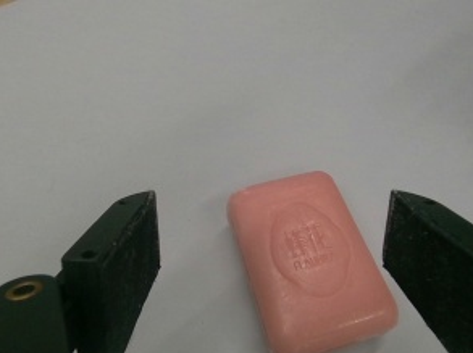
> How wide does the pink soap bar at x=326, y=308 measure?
49 mm
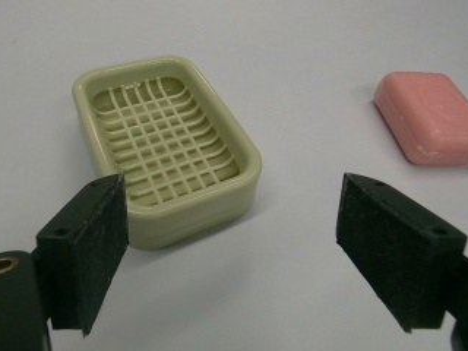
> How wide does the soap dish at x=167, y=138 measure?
84 mm
